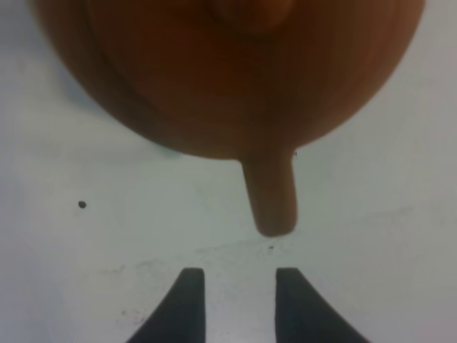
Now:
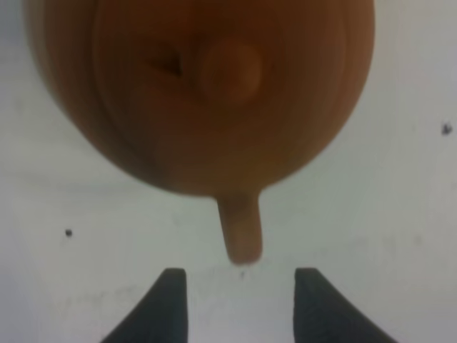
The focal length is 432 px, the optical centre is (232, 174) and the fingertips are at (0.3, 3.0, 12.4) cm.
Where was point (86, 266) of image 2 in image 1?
[101, 239]
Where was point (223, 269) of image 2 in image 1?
[249, 244]
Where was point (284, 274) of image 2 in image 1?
[319, 249]
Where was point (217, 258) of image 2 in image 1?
[244, 230]
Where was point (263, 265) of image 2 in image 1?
[294, 239]
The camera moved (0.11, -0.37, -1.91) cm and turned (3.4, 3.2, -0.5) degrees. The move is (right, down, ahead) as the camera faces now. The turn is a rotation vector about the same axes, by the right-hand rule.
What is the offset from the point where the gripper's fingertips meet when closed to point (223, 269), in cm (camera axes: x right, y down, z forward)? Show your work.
In image 1: (249, 244)
Lens distortion: small
Without the rotation = (249, 244) rotated by (-3.4, -3.2, 0.5) degrees = (224, 271)
Shift in y = 271 − 269 = 2 px, too small to triangulate
Depth ≈ 21.0 cm
Right of the camera = (x − centre x) × depth / focal length = (223 − 232) × 21.0 / 432 = -0.4 cm
Down from the camera = (y − centre y) × depth / focal length = (269 − 174) × 21.0 / 432 = 4.6 cm
Offset = (right, down, depth) − fingertips = (-0.4, 4.6, 21.0) − (0.3, 3.0, 12.4) = (-0.7, 1.6, 8.6) cm
Would closing now pinch that exact spot? no
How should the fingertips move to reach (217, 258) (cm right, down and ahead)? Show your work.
In image 1: (244, 230)
Lens distortion: small
Without the rotation = (244, 230) rotated by (-3.4, -3.2, 0.5) degrees = (219, 256)
Shift in x = 219 − 217 = 2 px, too small to triangulate
Depth ≈ 20.7 cm
Right of the camera = (x − centre x) × depth / focal length = (217 − 232) × 20.7 / 432 = -0.7 cm
Down from the camera = (y − centre y) × depth / focal length = (258 − 174) × 20.7 / 432 = 4.0 cm
Offset = (right, down, depth) − fingertips = (-0.7, 4.0, 20.7) − (0.3, 3.0, 12.4) = (-1.0, 1.0, 8.3) cm
Would closing now pinch that exact spot? no
